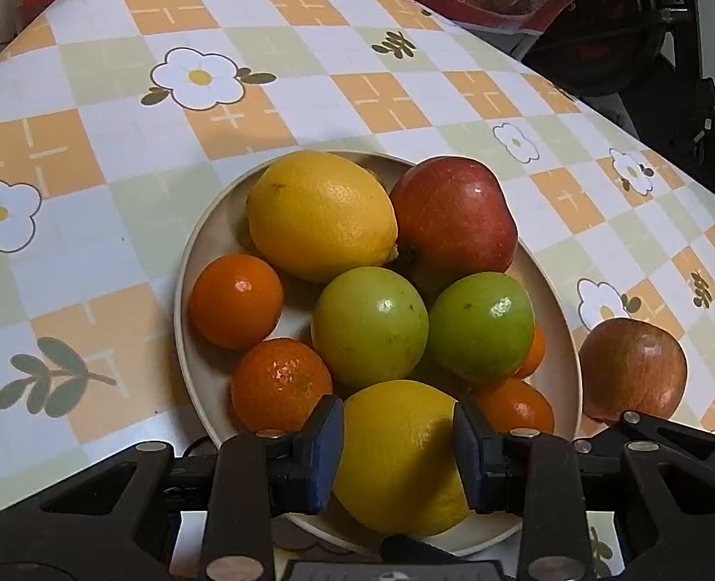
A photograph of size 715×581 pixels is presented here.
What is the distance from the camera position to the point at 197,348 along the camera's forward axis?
19.2cm

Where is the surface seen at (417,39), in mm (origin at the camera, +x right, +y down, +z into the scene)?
(46, -204, 408)

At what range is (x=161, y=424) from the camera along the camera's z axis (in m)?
0.192

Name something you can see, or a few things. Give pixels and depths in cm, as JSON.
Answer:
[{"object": "checked tablecloth", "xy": [41, 153], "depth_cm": 22.2}, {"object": "exercise bike", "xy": [685, 18], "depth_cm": 104.8}, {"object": "yellow lemon", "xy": [399, 460], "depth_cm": 15.4}, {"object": "red apple", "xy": [454, 226], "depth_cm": 23.1}, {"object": "beige plate", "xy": [184, 299], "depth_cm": 19.3}]

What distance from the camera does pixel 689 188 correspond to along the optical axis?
1.679 ft

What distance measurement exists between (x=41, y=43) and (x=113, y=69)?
0.052m

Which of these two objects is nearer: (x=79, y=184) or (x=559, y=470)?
(x=559, y=470)

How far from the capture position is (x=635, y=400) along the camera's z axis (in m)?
0.244

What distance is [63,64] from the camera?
25.1 centimetres

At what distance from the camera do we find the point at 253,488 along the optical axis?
8.4cm

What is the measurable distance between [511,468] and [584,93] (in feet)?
4.912

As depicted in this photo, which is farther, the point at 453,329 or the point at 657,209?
the point at 657,209

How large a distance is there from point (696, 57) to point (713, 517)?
140.4cm

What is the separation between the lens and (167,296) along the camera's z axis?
0.217 metres

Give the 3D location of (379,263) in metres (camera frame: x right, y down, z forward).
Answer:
(0.009, -0.011, 0.223)

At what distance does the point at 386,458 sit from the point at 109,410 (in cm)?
10.6

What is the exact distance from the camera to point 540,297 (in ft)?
0.909

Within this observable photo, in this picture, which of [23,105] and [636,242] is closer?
[23,105]
